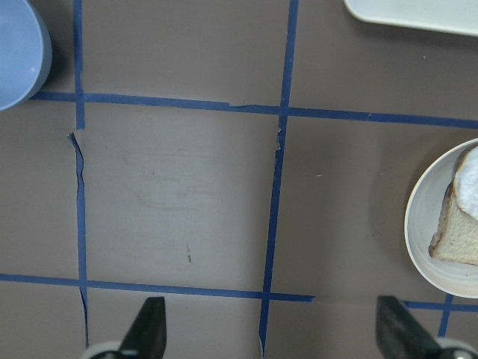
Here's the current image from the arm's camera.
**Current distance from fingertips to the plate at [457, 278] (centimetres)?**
Distance is 38.8 centimetres.

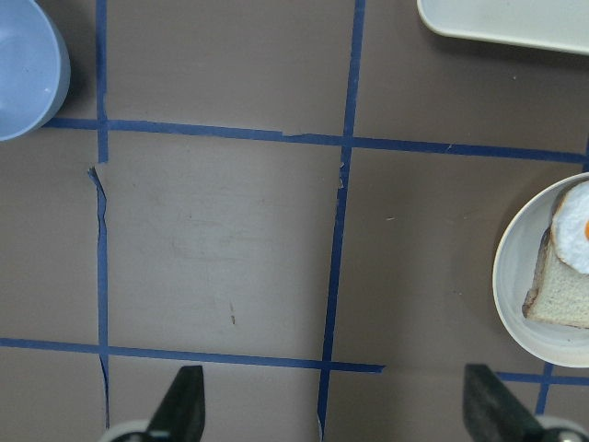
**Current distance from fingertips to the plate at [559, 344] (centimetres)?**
Distance is 39.4 centimetres.

